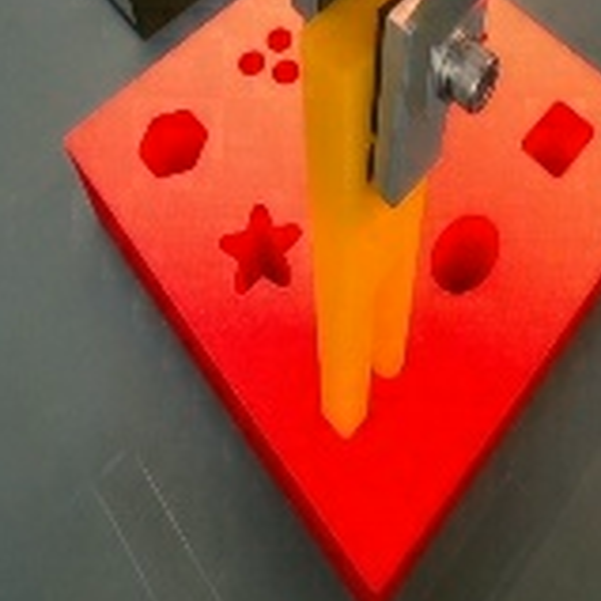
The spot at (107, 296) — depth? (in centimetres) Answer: 33.0 cm
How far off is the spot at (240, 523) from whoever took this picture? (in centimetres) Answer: 27.9 cm
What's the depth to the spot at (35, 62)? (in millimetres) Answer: 405 mm
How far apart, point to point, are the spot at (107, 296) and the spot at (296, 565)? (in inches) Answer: 5.9 in
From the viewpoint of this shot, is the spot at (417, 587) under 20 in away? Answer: yep
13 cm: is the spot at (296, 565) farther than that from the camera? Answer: yep
